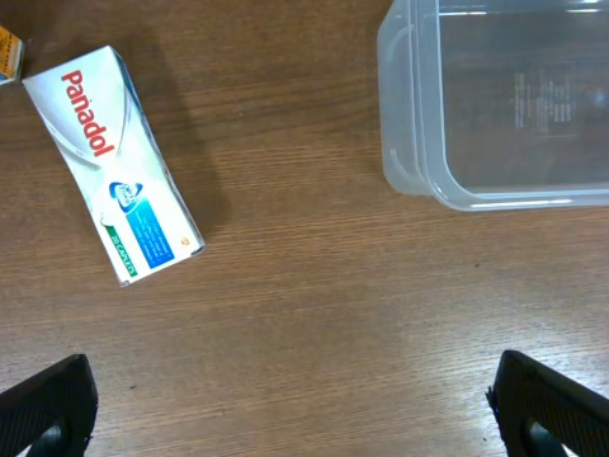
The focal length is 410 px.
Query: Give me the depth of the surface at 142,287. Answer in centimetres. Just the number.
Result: 25.4
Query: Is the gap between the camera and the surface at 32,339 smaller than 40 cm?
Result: Yep.
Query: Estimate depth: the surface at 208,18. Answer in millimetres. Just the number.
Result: 251
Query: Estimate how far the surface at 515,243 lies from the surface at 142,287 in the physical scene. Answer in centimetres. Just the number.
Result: 24.6
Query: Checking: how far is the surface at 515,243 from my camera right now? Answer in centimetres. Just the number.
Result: 27.9
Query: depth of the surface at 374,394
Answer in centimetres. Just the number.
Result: 27.4
